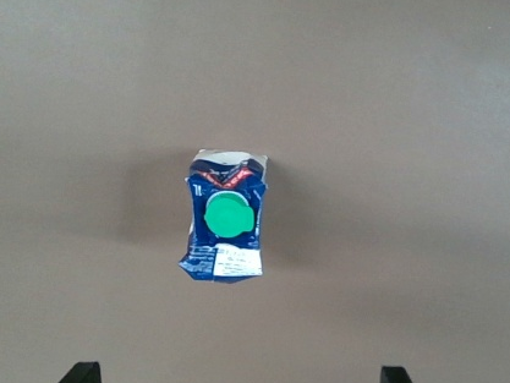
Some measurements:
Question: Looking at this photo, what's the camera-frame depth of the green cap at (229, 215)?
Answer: 0.340 meters

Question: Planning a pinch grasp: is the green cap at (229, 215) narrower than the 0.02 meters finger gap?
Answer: nope

